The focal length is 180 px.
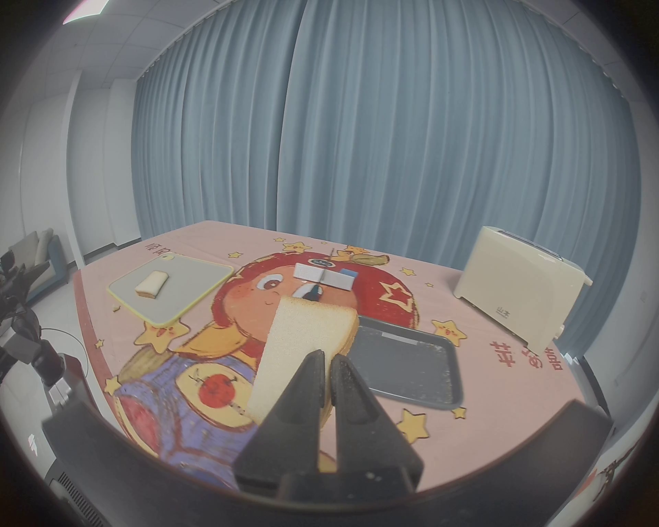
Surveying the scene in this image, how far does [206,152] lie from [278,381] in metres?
1.78

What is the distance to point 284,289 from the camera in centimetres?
31.8

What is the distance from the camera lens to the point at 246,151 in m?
1.03

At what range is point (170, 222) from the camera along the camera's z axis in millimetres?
1635

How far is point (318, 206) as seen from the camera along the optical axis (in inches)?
42.13

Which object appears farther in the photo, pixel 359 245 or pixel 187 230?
pixel 359 245

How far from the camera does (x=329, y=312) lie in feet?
0.34

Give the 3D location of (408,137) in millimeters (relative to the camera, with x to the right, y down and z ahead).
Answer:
(399, -644, 754)

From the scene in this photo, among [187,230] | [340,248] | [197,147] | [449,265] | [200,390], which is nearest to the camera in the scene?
[200,390]

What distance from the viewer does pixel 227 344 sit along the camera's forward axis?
19.4cm

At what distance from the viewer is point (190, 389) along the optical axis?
0.430 ft

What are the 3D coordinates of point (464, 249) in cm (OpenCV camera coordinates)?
(77.4, -8.1, 89.7)

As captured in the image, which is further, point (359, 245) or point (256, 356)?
point (359, 245)

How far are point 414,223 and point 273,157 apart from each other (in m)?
0.93

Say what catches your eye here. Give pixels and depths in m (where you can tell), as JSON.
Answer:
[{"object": "dark grey tray", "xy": [413, 366], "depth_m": 0.185}, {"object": "cream toaster", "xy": [519, 285]}]

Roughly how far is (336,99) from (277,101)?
36.6 centimetres

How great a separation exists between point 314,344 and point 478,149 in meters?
1.14

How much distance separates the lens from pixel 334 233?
110.7 centimetres
